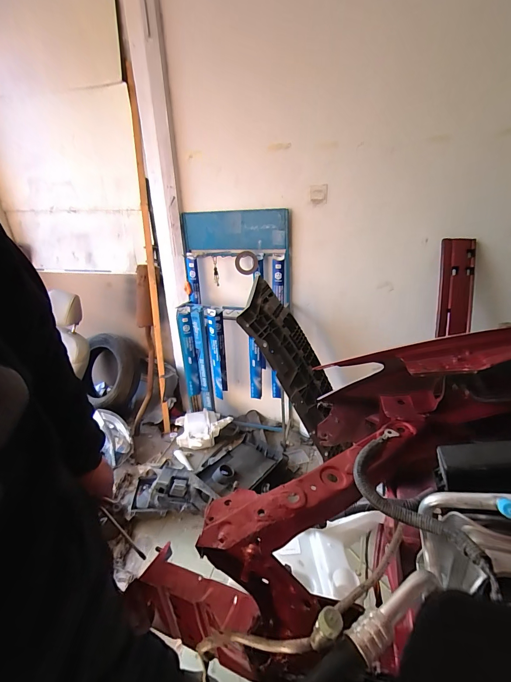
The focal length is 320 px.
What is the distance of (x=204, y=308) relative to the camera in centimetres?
168.0

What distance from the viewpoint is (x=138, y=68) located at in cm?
145.3

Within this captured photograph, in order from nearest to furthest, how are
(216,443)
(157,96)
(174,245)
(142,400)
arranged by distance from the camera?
(157,96) < (174,245) < (216,443) < (142,400)

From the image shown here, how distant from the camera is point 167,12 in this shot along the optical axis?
1309 mm

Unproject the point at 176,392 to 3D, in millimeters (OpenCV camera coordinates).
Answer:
(-528, 347, 2112)

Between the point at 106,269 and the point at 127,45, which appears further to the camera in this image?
the point at 106,269

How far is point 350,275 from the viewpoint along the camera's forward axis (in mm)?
1682

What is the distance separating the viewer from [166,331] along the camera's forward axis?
2.052 meters

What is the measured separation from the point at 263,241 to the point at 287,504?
1.462 metres

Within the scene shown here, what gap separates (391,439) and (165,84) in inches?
65.40

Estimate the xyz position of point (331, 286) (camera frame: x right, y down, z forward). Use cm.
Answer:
(41.5, -29.8, 171.6)

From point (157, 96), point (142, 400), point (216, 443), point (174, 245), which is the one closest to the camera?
point (157, 96)

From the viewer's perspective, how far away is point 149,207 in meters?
1.803

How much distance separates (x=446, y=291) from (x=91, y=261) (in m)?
2.115

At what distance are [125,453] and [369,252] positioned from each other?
1713 millimetres

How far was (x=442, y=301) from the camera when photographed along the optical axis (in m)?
1.489

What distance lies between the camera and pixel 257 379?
179.9cm

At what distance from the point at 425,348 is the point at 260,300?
101.2cm

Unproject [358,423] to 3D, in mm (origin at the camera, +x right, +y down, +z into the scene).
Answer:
(212, 171, 653)

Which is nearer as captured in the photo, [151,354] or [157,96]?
[157,96]

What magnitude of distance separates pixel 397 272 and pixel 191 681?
1761 millimetres

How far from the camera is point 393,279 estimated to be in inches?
63.11

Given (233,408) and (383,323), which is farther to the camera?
(233,408)
